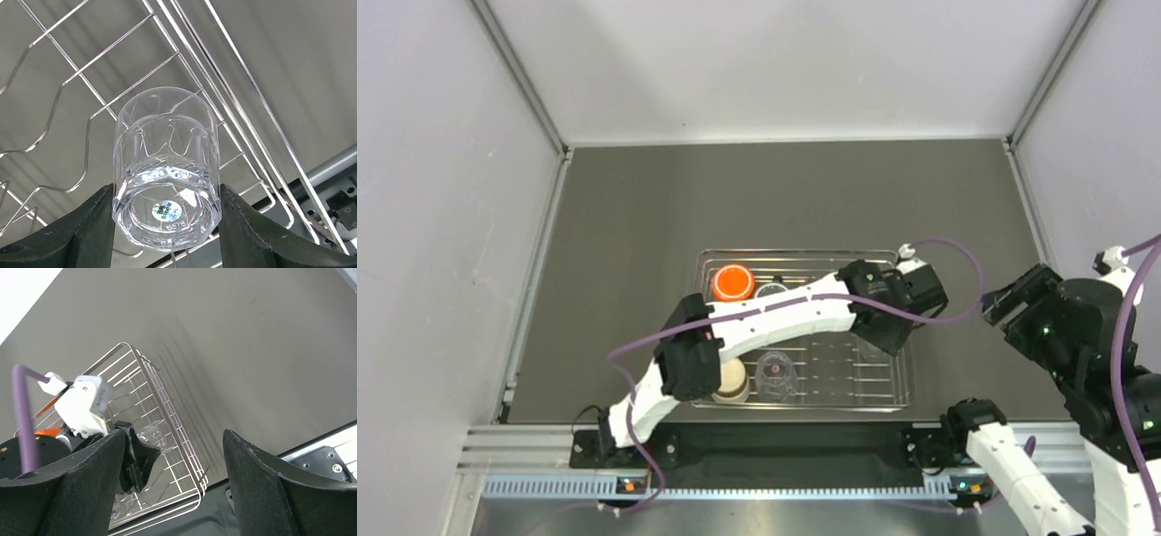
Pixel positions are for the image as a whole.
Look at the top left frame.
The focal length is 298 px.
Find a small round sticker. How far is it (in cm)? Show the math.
Pixel: (165, 212)
Edge pixels: (152, 211), (181, 211)
Size in pixels = 181 - 152 = 29 px
Physical size: about 1.3 cm
Distance from the camera = focal length * physical size / size in pixels = 298 * 1.3 / 29 = 13.4 cm
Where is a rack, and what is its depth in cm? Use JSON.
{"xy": [32, 78], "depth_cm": 22.6}
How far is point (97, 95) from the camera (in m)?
0.23
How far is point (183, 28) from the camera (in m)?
0.21
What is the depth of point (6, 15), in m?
0.21
